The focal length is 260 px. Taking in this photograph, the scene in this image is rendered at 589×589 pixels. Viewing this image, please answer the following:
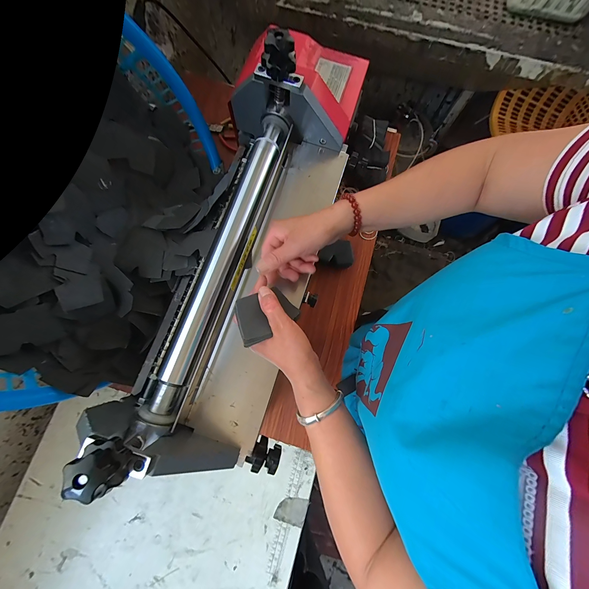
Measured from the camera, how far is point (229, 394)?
0.361 metres

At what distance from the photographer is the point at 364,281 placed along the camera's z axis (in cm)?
60.4

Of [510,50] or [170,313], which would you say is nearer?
[170,313]

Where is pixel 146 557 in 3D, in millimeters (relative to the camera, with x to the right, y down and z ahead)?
(-275, 488, 477)

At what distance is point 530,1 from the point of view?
62.4 cm

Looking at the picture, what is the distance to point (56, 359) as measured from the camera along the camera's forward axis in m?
0.393

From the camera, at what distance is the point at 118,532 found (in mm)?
483

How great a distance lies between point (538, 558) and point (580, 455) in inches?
2.07

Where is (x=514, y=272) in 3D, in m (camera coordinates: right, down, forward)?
(0.162, -0.016, 0.189)

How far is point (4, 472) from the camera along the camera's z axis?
53.9 centimetres

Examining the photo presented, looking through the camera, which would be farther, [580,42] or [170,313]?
[580,42]

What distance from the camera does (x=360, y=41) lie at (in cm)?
69.9

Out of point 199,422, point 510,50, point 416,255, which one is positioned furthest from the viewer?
point 416,255

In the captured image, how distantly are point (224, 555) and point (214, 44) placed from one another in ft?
4.643

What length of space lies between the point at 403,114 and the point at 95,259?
1231 millimetres

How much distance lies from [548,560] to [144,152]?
2.110 ft

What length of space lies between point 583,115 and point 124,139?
1.656 m

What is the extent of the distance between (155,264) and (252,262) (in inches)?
6.90

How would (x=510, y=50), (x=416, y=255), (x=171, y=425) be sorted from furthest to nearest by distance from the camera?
(x=416, y=255), (x=510, y=50), (x=171, y=425)

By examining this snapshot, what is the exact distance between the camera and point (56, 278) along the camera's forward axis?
0.375m

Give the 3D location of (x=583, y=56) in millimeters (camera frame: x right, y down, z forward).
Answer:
(712, -588, 633)

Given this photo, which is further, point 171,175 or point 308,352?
point 171,175

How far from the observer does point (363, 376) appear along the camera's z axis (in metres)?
0.337
